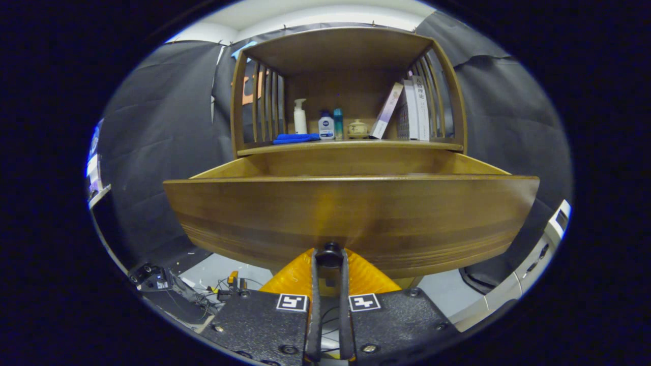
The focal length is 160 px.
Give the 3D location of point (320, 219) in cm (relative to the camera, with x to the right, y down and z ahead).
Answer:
(-0.7, 3.2, 12.6)

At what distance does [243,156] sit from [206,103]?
40.48 inches

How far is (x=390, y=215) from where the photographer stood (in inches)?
4.60

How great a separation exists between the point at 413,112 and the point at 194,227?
2.029 ft

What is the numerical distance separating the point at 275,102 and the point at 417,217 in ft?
2.093

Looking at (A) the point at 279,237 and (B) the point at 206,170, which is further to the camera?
(B) the point at 206,170

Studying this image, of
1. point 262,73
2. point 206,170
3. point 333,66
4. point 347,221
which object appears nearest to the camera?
point 347,221

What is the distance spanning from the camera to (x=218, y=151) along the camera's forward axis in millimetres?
991

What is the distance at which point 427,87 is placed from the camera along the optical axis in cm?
34.7

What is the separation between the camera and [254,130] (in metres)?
0.429

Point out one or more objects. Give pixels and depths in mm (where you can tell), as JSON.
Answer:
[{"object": "blue cloth", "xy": [296, 138], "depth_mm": 528}, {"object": "lidded cup", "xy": [357, 128], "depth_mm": 547}, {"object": "small dark knob", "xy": [330, 248]}, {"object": "small lotion bottle", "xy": [326, 125], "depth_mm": 598}, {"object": "white pump bottle", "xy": [300, 117], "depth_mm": 561}, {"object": "wooden drawer", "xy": [351, 213], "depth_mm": 121}]

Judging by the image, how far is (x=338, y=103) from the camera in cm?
59.4

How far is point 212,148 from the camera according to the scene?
0.937 metres

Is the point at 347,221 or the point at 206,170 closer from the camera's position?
the point at 347,221

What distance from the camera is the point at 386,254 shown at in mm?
131

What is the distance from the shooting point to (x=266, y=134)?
1.613ft

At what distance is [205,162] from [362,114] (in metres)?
1.056

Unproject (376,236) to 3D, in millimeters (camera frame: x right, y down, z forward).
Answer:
(38, 49, 125)
